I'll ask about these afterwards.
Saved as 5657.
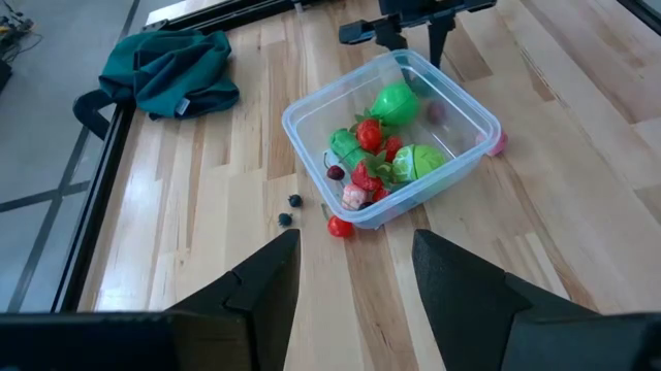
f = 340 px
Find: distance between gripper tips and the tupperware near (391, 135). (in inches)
11.3
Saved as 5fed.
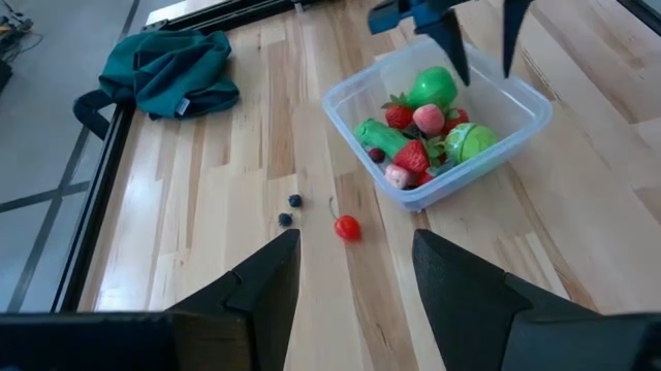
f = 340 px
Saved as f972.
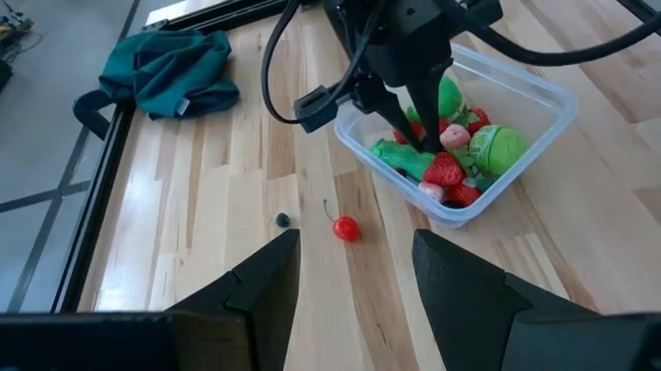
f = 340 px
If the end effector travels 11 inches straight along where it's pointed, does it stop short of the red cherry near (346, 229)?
No
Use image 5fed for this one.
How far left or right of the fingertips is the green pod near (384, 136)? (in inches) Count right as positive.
+1.7
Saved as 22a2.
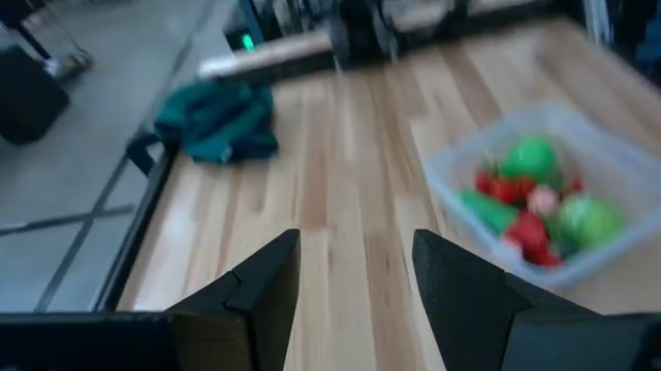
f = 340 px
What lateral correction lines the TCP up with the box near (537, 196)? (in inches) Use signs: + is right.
+7.8
